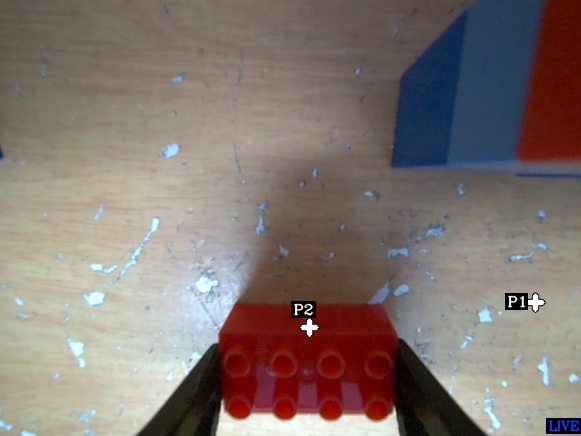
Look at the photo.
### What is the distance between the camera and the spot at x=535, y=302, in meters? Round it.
0.10

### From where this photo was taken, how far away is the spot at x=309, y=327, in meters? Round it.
0.08

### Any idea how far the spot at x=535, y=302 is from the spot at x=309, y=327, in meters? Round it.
0.09

